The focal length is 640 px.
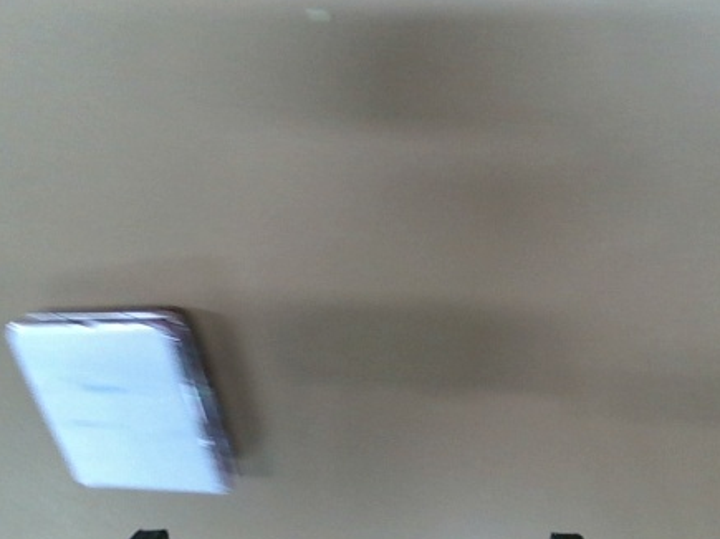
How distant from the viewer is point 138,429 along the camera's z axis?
0.888 ft

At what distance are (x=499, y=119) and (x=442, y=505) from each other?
166 millimetres

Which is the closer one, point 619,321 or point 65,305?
point 619,321

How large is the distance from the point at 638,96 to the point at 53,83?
0.630 ft

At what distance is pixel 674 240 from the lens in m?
0.204

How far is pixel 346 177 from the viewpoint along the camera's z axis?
22.0cm

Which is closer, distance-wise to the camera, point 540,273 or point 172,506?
point 540,273

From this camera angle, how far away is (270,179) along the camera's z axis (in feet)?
0.743

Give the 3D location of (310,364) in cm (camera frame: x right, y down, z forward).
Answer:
(-2.0, 3.8, 25.7)

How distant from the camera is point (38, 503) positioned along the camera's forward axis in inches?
12.95

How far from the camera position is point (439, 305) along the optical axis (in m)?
0.233

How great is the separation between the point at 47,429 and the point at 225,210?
15.4 cm

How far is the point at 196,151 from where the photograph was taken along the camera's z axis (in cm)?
22.8

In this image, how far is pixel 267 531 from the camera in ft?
0.994

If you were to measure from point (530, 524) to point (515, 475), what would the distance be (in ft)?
0.093

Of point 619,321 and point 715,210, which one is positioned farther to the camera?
point 619,321

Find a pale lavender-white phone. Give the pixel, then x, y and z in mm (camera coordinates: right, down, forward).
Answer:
[123, 402], at (-97, 55, 266)

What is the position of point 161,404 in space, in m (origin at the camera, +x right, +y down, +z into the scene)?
(-0.080, 0.055, 0.262)
